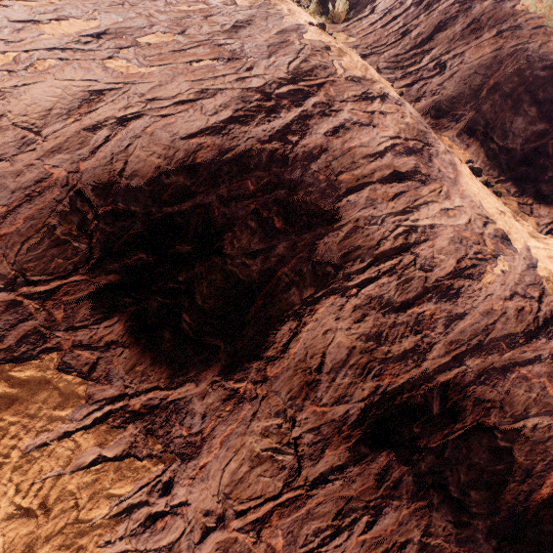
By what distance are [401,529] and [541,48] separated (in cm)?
889

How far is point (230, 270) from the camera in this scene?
3573mm

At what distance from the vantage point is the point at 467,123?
628cm

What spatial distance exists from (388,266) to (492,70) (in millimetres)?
6136

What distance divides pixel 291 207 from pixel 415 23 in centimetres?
731

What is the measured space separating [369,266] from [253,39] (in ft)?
12.5

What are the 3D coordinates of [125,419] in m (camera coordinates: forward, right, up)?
(3.16, -1.47, -1.39)

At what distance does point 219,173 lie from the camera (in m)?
3.56

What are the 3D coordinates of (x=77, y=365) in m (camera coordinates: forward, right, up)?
(3.18, -1.95, -0.87)

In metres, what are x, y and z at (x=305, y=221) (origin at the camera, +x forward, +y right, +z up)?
(3.52, 0.33, 0.63)

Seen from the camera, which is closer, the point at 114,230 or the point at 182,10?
the point at 114,230

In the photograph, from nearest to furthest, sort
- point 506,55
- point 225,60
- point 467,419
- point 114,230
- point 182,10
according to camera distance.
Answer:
point 467,419, point 114,230, point 225,60, point 182,10, point 506,55

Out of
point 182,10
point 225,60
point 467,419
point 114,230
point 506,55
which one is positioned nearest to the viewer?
point 467,419

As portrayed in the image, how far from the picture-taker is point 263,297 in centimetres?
350

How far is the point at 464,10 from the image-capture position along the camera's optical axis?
22.2ft

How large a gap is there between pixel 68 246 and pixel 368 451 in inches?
144

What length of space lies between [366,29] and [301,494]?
9.98m

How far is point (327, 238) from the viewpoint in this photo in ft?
11.3

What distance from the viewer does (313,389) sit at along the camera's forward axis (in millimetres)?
3218

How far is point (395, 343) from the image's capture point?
3097mm

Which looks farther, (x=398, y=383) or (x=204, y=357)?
(x=204, y=357)

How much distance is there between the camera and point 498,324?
9.78ft
